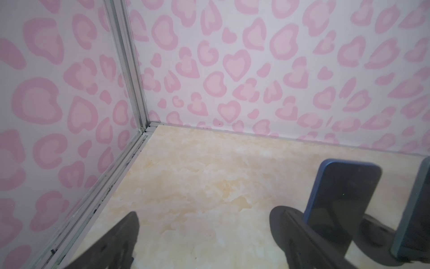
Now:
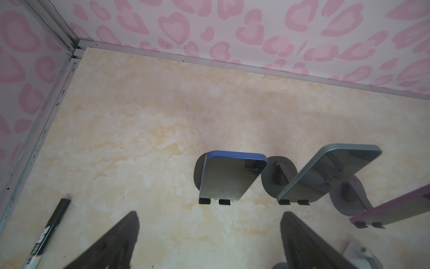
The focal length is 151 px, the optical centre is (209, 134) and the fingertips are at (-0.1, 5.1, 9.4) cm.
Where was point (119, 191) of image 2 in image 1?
[189, 249]
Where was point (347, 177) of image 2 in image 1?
out of view
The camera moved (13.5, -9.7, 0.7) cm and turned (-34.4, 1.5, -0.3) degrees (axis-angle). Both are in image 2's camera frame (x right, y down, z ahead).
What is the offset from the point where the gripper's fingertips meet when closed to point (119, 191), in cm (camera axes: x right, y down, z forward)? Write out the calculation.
Match in image 1: (189, 249)
Lens distortion: small
With the camera's turn undone = (189, 249) rotated by (34.4, -1.5, 0.3) degrees = (189, 142)
Shift in x = 189 - 119 = 70 px
Pixels from centre = 189 - 209 = -20 px
Depth = (focal length · move right - pixels from centre · move ahead) / shift = (151 · 13.5 - (-20) · 0.7) / 70 = (2038.5 - (-14)) / 70 = 2052.5 / 70 = 29.3 cm
Right of the camera ≈ -17.6 cm
Down from the camera ≈ 10.4 cm
From the fingertips = (right, down, depth) - fingertips = (-17.6, 10.4, 29.3) - (-0.1, 5.1, 9.4) = (-17.5, 5.3, 19.9) cm
If I closed now, would that point be between the fingertips? no
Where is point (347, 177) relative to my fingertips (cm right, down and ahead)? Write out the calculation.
Match in image 1: out of view, so can't triangulate
Depth by eye ≈ 21.1 cm
Right of the camera ≈ 19.4 cm
Down from the camera ≈ 5.7 cm
From the fingertips = (right, down, depth) - fingertips = (19.4, 5.7, 21.1) - (-0.1, 5.1, 9.4) = (19.5, 0.6, 11.7) cm
If I closed now, would that point be between the fingertips? no
